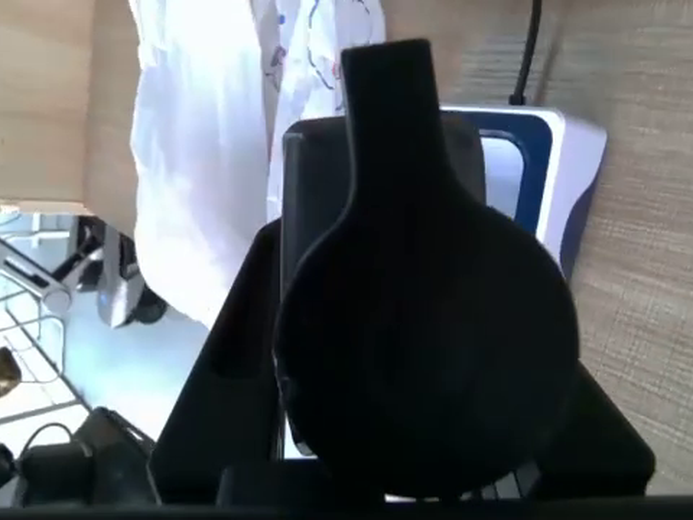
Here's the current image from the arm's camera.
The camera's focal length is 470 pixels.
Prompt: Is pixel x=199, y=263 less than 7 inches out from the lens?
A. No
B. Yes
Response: A. No

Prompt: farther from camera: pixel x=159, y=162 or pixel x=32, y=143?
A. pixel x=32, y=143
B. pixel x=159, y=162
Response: A. pixel x=32, y=143

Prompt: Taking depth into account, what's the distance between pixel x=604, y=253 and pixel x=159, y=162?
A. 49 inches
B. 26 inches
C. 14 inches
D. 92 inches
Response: C. 14 inches

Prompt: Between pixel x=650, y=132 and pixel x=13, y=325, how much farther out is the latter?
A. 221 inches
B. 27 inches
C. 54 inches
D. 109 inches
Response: D. 109 inches

